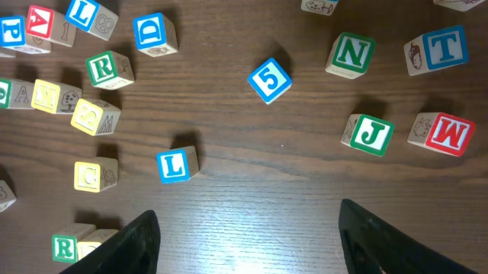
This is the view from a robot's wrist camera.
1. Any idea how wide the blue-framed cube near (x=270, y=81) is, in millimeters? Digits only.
29
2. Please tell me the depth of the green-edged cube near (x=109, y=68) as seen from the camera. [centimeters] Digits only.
24.1
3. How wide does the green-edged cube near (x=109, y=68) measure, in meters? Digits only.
0.040
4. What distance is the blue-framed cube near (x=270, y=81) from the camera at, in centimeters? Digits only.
22.0
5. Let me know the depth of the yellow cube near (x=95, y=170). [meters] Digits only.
0.253
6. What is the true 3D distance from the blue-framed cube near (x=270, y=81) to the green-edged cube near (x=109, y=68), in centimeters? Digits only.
15.8
